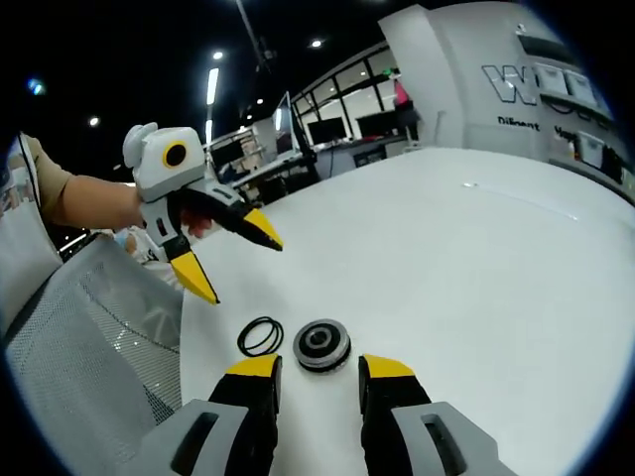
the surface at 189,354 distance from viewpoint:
0.18 m.
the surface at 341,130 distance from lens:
2.24 m.
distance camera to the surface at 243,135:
3.62 m.
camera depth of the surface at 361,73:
2.38 m.
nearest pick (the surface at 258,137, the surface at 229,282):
The surface at 229,282.
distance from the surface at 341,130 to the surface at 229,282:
2.51 m.
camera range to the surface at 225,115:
3.27 m.
